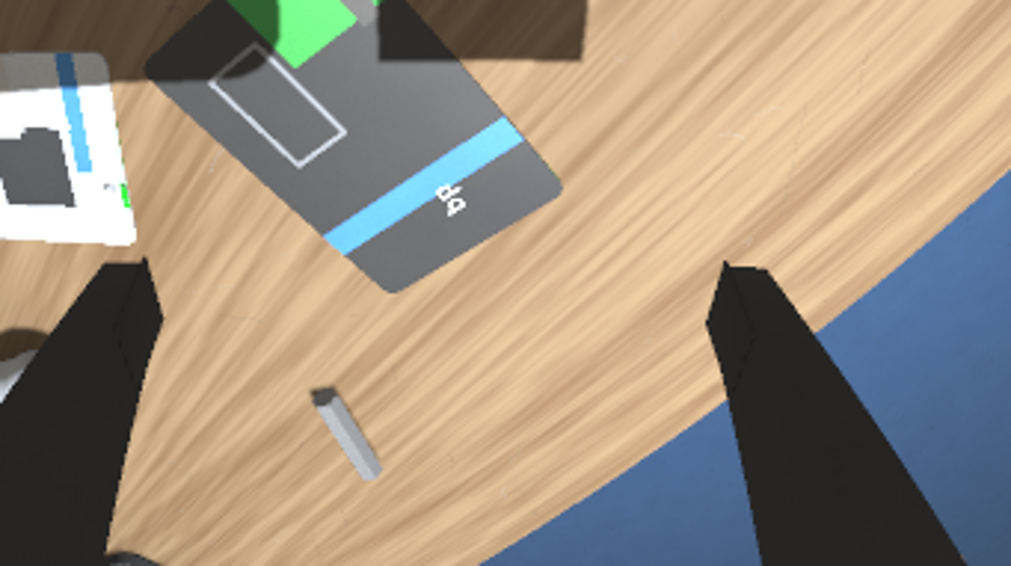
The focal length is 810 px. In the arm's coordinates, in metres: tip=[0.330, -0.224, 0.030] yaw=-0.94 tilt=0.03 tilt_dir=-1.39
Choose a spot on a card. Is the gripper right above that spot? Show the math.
Card: at (351, 111)
Going straight down, the gripper lands at: (429, 76)
Offset right in the image: about -0.017 m
Offset up in the image: about -0.008 m
Image right, in the arm's axes = (cos(yaw), sin(yaw)) = (cos(-0.94), sin(-0.94)) = (0.590, -0.808)
Image up, in the arm's axes = (-sin(yaw), cos(yaw)) = (0.808, 0.590)
Move = offset right * image right + offset up * image up = -0.017 * (0.590, -0.808) + (-0.008) * (0.808, 0.590) = (-0.016, 0.009) m
Goal = tip + move = (0.330, -0.224) + (-0.016, 0.009) = (0.314, -0.215) m
Distance to move = sqrt((-0.016)^2 + 0.009^2) = 0.018 m
Lined up (within 0.02 m)? 0.018 < 0.02, so yes
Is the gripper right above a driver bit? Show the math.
Driver bit: at (348, 434)
Going straight down, the gripper lands at: (429, 76)
Offset right in the image: about -0.023 m
Offset up in the image: about -0.113 m
Image right, in the arm's axes = (cos(yaw), sin(yaw)) = (cos(-0.94), sin(-0.94)) = (0.590, -0.808)
Image up, in the arm's axes = (-sin(yaw), cos(yaw)) = (0.808, 0.590)
Move = offset right * image right + offset up * image up = -0.023 * (0.590, -0.808) + (-0.113) * (0.808, 0.590) = (-0.105, -0.048) m
Goal = tip + move = (0.330, -0.224) + (-0.105, -0.048) = (0.225, -0.272) m
Distance to move = sqrt((-0.105)^2 + (-0.048)^2) = 0.115 m
Lined up (within 0.02 m)? 0.115 >= 0.02, so no
